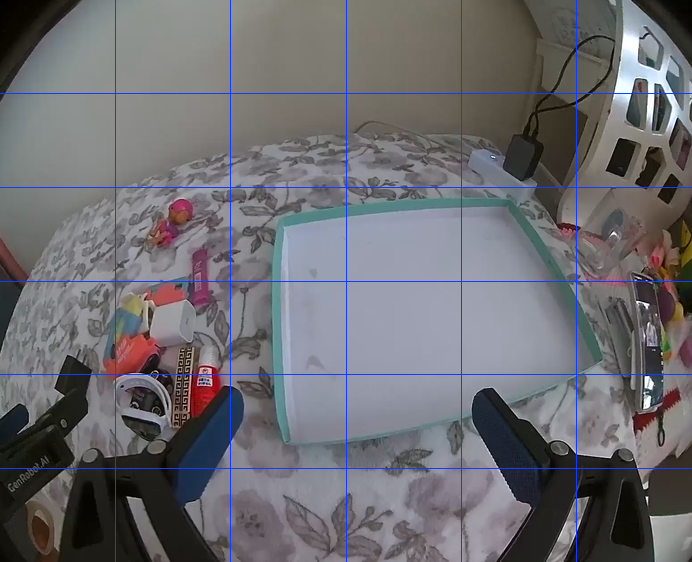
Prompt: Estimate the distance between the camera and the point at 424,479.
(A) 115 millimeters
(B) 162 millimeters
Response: B

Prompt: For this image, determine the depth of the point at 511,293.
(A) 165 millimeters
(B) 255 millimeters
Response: B

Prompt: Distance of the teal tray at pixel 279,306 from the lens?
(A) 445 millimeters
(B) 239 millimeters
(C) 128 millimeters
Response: B

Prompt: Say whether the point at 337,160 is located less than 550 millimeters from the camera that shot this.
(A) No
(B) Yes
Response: B

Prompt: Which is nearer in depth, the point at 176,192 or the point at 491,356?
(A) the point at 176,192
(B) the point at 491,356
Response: B

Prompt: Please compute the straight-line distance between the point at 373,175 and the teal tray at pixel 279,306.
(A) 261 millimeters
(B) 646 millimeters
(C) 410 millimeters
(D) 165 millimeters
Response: A

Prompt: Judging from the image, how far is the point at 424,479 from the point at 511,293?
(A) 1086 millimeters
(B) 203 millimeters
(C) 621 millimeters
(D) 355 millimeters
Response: B

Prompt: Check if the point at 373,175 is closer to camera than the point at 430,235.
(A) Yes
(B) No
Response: B

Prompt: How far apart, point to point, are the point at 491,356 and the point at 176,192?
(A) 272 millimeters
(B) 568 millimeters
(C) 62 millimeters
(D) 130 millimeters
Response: B

